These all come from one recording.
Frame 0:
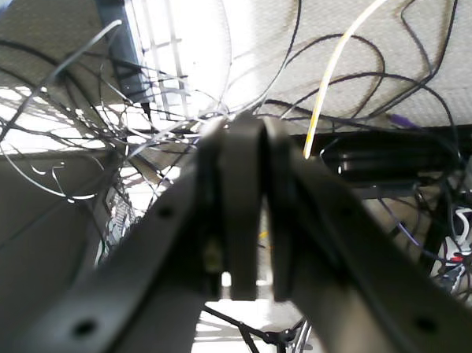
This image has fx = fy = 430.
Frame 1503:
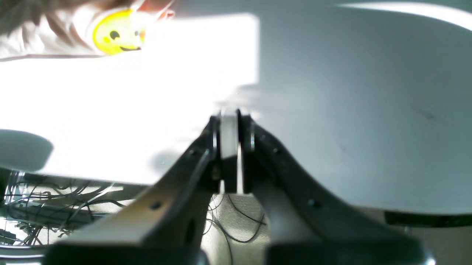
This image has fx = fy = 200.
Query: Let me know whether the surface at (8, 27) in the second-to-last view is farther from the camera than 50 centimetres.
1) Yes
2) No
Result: 1
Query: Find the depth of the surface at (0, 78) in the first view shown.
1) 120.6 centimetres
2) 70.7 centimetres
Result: 2
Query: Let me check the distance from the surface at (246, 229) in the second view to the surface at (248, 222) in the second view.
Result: 2.7 centimetres
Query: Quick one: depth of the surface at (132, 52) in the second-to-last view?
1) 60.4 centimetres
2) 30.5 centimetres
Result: 1
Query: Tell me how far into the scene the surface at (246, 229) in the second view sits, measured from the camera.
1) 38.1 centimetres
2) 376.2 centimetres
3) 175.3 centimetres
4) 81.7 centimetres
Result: 4
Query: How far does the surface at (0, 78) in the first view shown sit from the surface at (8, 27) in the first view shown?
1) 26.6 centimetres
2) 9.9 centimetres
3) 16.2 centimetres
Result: 2
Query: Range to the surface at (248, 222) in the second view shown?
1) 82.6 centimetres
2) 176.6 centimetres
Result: 1
